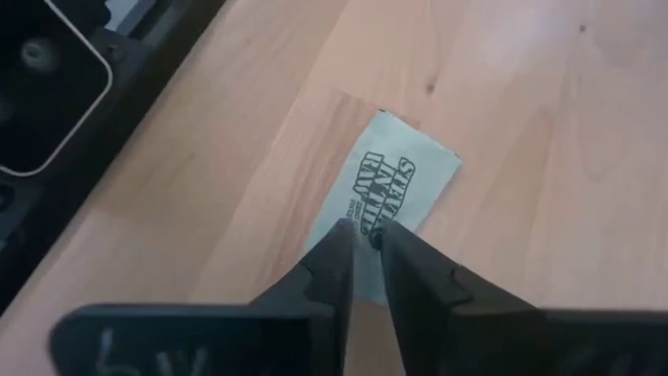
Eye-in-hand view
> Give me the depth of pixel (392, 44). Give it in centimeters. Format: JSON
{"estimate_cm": 10.9}
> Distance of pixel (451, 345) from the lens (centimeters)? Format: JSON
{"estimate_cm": 6.1}
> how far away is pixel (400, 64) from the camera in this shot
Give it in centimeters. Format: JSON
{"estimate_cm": 10.7}
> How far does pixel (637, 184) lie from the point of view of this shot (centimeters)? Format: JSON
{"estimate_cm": 9.9}
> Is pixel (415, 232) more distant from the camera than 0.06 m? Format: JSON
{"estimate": true}
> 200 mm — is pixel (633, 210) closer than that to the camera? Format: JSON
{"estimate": true}
